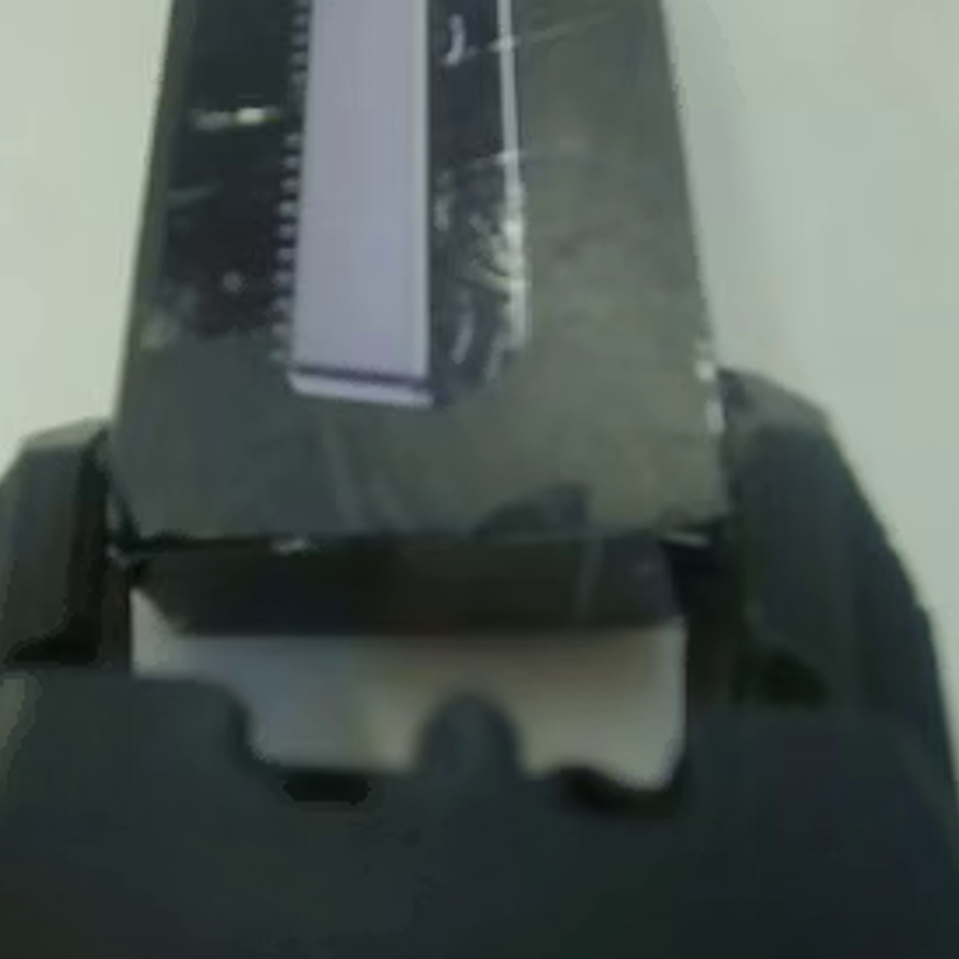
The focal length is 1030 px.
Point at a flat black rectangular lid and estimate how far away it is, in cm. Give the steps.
Pixel: (411, 327)
Edge pixels: (155, 167), (678, 125)
Size in pixels = √((678 - 155)² + (167 - 125)²) = 525 px
Real size ≈ 5.2 cm
Depth = focal length × real size / size in pixels = 1030 × 5.2 / 525 = 10.2 cm
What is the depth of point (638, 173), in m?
0.099
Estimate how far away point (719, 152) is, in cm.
15.1
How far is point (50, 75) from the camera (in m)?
0.165
